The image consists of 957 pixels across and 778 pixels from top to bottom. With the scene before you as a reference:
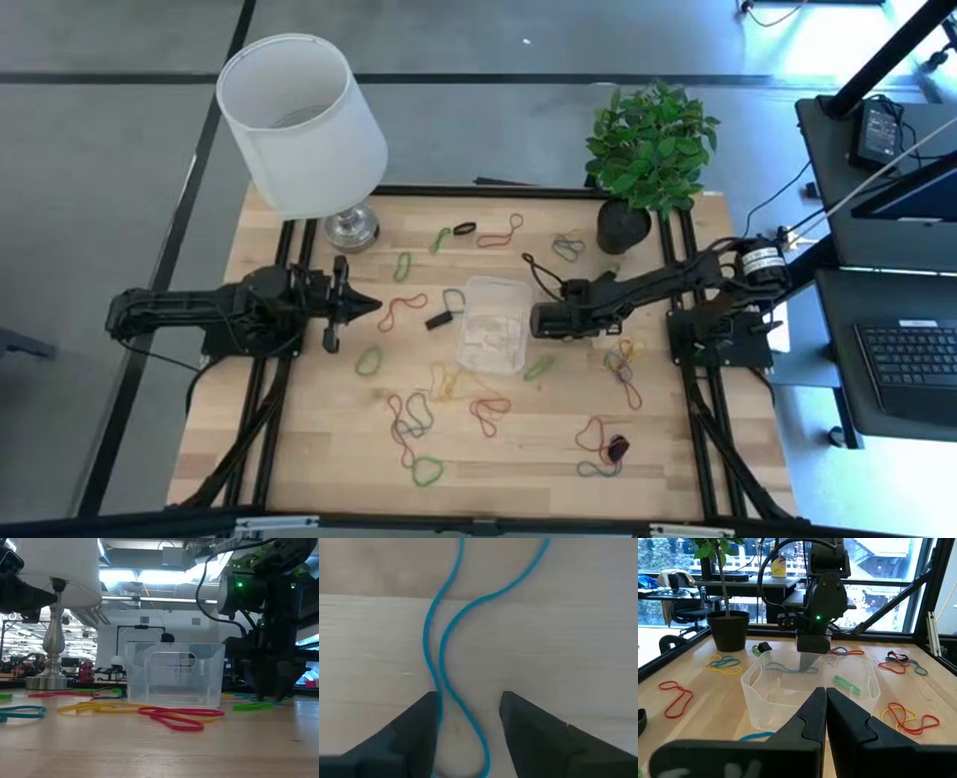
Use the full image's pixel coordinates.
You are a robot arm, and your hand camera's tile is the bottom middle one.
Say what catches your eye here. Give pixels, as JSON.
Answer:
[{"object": "teal rubber band", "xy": [444, 639]}]

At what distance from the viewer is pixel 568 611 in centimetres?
10.3

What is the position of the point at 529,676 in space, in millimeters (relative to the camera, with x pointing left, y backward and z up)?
(-20, -105, -8)

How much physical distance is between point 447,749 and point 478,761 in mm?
14

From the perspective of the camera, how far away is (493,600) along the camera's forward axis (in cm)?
10.0

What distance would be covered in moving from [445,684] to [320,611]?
5.8cm

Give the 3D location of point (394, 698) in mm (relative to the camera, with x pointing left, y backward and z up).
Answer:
(35, -101, -17)

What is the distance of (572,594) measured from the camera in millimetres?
102

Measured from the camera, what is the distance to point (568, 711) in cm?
10.8

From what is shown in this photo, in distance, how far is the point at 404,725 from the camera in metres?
0.068

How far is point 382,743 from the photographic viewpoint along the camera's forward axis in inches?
2.29

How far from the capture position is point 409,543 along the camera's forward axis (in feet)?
0.310

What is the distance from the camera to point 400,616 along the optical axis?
98 mm

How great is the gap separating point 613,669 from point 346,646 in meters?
0.107

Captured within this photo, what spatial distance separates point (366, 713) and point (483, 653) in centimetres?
5.5
